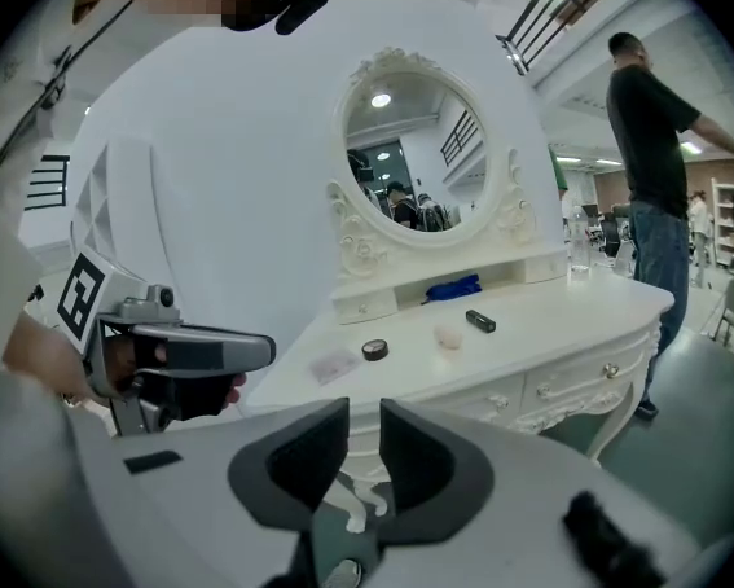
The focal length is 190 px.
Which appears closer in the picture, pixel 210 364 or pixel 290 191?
pixel 210 364

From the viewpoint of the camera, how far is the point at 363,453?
0.931 ft

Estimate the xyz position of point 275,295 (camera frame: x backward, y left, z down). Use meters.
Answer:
(-0.702, 0.349, 0.005)

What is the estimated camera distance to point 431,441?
0.205ft

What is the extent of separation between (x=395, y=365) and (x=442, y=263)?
0.385 metres

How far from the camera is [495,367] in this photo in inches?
9.30

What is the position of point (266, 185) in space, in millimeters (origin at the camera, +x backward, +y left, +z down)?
(-597, 352, -383)

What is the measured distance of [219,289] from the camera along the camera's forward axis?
2.360 ft

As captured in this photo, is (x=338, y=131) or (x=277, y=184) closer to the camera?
(x=338, y=131)

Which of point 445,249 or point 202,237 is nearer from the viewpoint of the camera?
point 445,249

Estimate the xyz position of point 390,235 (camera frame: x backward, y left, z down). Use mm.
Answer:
(-578, -70, -178)

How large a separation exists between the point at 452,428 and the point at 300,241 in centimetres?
67.2

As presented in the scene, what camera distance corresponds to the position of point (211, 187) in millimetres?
607

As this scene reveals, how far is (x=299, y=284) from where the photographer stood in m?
0.681

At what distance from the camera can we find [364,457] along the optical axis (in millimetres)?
278

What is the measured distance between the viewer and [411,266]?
60.3cm

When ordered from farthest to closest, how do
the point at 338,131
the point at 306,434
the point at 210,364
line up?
the point at 338,131
the point at 210,364
the point at 306,434

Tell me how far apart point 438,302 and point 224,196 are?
2.798ft

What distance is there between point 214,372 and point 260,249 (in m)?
0.658

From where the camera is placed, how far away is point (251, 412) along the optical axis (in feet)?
0.916

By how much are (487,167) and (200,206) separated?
1096mm

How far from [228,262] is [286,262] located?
26.9 cm

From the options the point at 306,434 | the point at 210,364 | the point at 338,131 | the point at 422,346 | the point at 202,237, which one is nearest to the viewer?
the point at 306,434
